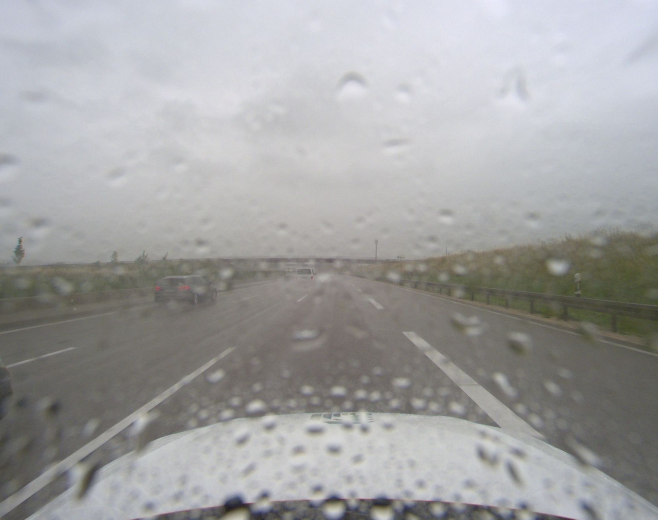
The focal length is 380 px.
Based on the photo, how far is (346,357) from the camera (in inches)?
260

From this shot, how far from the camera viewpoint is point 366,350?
7.18 meters

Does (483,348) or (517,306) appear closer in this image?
(483,348)

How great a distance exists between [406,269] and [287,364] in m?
55.4

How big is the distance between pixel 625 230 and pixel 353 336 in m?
17.4

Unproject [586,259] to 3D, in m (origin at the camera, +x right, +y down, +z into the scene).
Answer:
(12.84, 0.00, 18.61)

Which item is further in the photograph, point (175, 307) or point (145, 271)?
point (145, 271)

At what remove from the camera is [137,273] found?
2173 cm

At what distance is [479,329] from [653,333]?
418 centimetres

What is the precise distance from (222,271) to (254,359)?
3242cm

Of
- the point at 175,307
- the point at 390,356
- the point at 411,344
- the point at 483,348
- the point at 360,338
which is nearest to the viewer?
the point at 390,356

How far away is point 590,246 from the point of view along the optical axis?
1998cm

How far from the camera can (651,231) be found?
1674cm

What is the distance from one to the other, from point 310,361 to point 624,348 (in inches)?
230

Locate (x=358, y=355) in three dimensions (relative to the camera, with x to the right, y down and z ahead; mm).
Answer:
(530, 1715, 6820)

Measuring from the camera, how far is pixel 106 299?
57.3ft

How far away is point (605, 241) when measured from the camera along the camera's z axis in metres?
19.1

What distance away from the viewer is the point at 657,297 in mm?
12183

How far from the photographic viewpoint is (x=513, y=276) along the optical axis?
954 inches

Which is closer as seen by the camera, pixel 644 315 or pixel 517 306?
pixel 644 315

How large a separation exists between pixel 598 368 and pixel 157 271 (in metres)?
23.0

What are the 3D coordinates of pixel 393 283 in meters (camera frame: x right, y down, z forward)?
(7.54, 2.78, 43.76)

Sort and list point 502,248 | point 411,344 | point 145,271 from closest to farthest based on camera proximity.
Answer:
point 411,344, point 145,271, point 502,248
